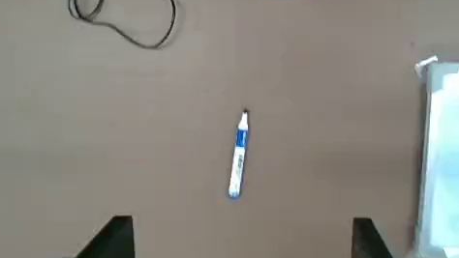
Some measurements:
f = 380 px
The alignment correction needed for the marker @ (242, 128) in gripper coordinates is 32 mm left and 40 mm down.
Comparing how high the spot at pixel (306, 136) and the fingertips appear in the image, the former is higher.
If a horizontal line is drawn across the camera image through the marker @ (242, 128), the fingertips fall below it.
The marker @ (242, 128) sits 406 mm from the gripper's fingertips.
